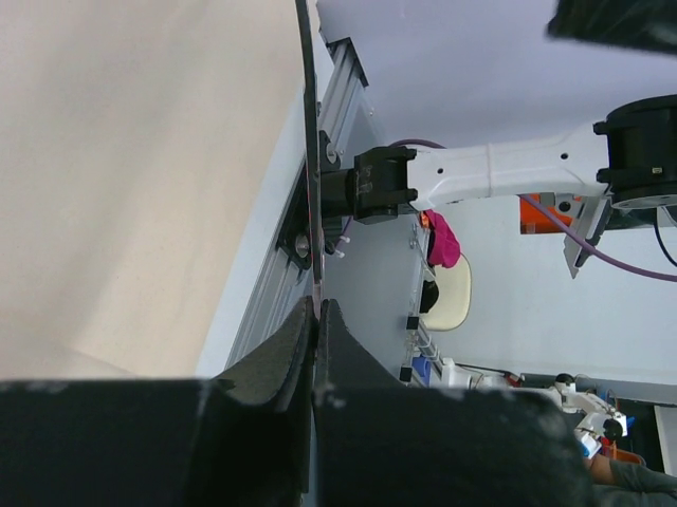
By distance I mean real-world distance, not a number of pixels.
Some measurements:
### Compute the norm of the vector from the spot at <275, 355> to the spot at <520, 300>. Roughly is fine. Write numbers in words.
one hundred five inches

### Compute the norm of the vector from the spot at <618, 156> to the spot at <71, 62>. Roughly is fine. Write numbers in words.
eighteen inches

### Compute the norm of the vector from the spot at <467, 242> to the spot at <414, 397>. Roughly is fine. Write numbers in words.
one hundred twelve inches

